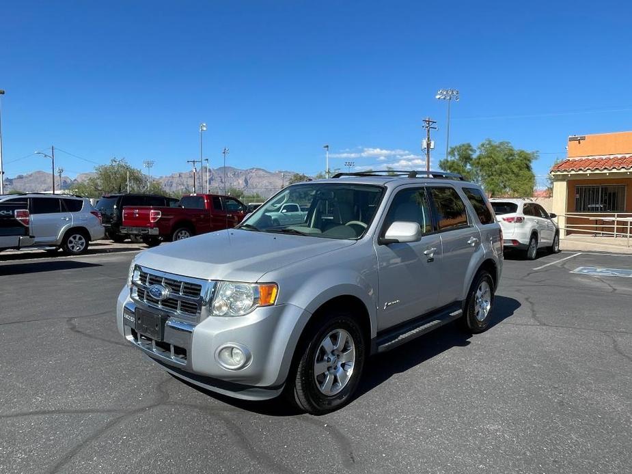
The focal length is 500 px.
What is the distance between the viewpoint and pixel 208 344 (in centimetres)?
326

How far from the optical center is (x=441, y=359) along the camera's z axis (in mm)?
4984

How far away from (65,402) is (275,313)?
6.30 feet

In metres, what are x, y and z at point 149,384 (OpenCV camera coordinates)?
(-1.40, 1.24, 4.19)

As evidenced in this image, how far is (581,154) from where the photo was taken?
22.8 meters

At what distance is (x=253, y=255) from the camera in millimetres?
3623

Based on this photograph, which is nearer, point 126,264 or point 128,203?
point 126,264

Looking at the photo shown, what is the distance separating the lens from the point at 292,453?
314 centimetres

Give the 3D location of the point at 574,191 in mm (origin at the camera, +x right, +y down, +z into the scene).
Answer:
(11732, -2058, 22594)

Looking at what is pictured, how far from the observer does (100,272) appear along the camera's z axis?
10.6 metres

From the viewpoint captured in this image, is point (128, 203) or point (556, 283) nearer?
point (556, 283)

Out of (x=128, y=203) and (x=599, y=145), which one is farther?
(x=599, y=145)

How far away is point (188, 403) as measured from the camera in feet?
12.6

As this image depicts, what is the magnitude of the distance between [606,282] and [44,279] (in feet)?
36.3

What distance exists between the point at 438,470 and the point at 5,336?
16.3 feet

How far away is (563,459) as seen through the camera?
10.2 feet

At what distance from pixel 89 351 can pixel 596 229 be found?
882 inches

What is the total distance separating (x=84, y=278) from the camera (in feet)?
32.1

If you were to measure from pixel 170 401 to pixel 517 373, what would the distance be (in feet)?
10.1

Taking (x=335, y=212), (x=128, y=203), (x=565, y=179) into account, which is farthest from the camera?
(x=565, y=179)

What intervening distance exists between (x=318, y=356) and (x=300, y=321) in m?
0.43

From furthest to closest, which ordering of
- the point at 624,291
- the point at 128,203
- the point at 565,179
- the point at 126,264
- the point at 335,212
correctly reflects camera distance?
the point at 565,179 → the point at 128,203 → the point at 126,264 → the point at 624,291 → the point at 335,212

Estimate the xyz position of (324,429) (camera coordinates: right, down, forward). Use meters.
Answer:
(0.06, 1.34, 3.47)
